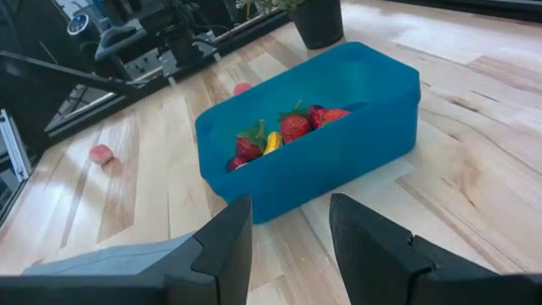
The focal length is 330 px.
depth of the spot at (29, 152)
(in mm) Roughly 651 millimeters
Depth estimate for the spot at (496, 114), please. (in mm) Roughly 283 millimeters
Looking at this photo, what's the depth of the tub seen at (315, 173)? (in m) Roughly 0.266 meters
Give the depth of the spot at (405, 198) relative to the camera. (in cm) Roughly 25.1 centimeters
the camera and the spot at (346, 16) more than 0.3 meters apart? Yes
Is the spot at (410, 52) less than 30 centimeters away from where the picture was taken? No
